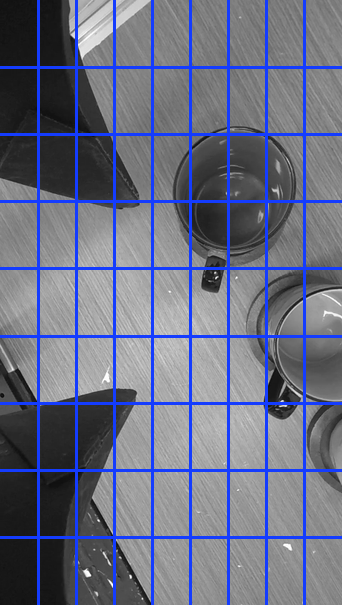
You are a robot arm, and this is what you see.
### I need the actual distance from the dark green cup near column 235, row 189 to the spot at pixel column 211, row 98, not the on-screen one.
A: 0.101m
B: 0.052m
A: 0.101m

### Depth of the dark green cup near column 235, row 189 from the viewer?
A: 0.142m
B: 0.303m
B: 0.303m

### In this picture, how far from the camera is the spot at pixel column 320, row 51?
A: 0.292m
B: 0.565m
A: 0.292m

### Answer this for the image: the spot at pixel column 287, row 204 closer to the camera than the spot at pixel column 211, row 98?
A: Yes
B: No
A: Yes

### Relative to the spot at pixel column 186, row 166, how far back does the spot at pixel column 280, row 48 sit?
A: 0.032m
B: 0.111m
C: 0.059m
C: 0.059m

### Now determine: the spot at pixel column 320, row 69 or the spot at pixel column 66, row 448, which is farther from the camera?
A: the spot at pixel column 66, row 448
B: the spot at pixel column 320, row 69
B: the spot at pixel column 320, row 69

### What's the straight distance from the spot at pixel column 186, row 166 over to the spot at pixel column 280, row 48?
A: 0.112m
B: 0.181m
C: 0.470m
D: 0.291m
B: 0.181m

